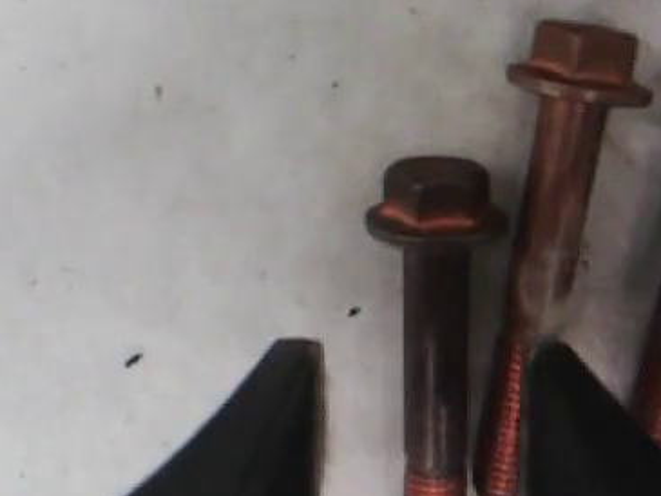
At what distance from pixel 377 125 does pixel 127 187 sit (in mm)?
39

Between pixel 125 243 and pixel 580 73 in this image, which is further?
pixel 125 243

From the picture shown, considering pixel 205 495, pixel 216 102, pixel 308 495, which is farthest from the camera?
pixel 216 102

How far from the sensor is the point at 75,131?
0.137 metres

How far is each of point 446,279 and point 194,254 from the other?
0.131 feet

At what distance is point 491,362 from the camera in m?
0.141

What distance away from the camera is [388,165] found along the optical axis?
0.450ft

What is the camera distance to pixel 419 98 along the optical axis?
0.134 meters

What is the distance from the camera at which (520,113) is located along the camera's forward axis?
13.4cm

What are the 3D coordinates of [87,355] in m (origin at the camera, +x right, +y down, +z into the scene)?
(-0.037, 0.016, 0.146)

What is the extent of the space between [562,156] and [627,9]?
0.088 feet

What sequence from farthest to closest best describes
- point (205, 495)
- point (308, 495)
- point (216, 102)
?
point (216, 102)
point (308, 495)
point (205, 495)

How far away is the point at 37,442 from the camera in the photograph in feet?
0.492

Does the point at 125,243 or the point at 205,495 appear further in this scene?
the point at 125,243

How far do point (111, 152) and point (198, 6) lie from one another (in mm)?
26

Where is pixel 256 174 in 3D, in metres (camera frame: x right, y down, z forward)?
(-0.011, -0.011, 0.138)

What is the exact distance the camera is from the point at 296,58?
133 millimetres

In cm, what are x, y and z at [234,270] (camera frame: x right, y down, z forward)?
(-1.5, 0.3, 14.2)

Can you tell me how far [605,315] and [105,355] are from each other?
0.079m

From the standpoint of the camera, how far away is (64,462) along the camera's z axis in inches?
5.94

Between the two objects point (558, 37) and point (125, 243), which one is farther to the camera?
point (125, 243)

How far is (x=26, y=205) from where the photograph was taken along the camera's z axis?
14.0 cm

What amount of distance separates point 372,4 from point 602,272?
0.056 metres
